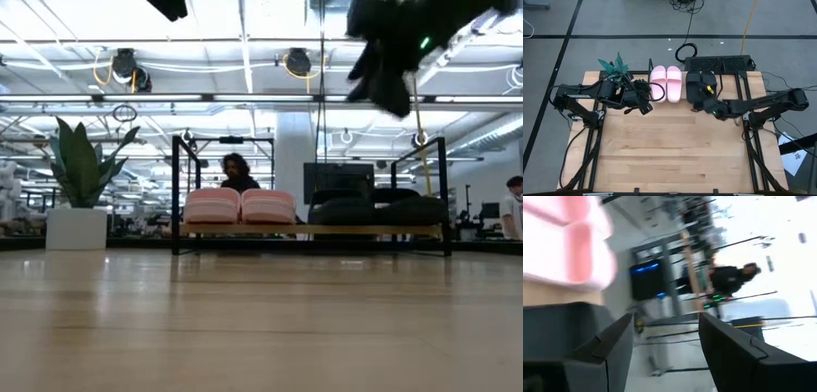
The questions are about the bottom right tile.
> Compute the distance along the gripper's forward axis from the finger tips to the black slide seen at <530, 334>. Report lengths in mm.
The black slide seen at <530, 334> is 73 mm ahead.
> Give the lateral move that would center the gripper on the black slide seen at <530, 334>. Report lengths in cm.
13.6 cm left or so.
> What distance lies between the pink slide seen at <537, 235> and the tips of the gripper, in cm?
20.4 cm, roughly.
